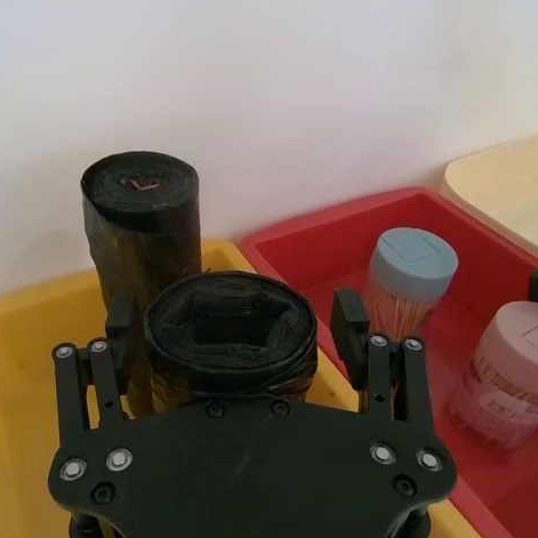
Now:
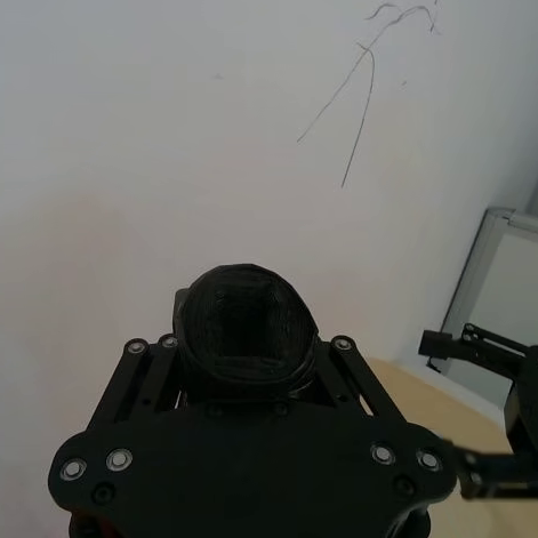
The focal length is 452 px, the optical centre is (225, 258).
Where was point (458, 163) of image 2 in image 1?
out of view
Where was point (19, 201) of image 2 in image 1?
out of view
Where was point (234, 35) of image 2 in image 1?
out of view
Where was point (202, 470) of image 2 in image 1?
on the gripper
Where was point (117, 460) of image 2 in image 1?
on the gripper
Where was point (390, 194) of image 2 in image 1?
out of view
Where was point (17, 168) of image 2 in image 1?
out of view
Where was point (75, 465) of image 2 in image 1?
on the gripper
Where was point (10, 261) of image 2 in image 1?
out of view
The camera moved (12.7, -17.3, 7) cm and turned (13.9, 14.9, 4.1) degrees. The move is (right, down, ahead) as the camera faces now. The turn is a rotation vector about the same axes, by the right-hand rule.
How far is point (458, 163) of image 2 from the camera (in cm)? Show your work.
Same point in image 1: out of view, so can't triangulate
Depth ~ 53.0 cm
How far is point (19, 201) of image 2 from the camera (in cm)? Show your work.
Same point in image 1: out of view, so can't triangulate
Depth ~ 20.2 cm
